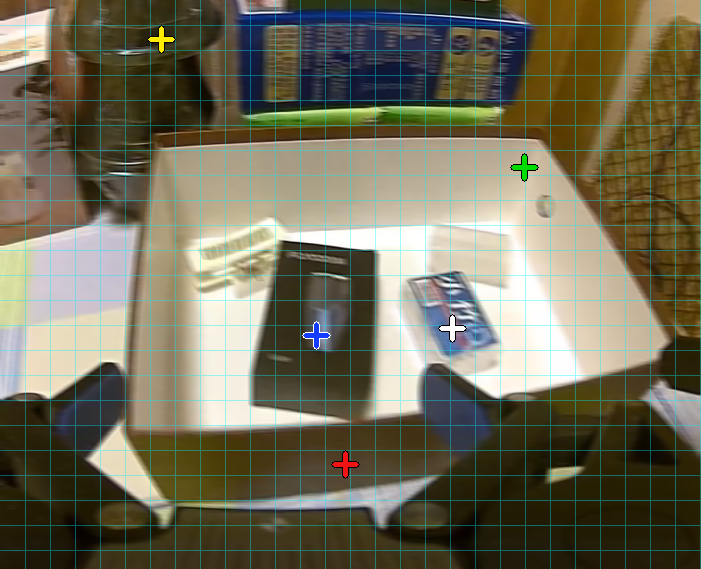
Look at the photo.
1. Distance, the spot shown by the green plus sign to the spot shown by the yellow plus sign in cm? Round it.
33
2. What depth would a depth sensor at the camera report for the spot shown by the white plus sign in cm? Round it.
38
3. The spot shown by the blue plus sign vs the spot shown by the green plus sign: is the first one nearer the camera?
yes
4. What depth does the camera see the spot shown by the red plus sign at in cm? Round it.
27
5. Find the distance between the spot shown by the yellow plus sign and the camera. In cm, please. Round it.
31
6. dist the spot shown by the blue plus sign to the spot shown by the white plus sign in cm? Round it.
11
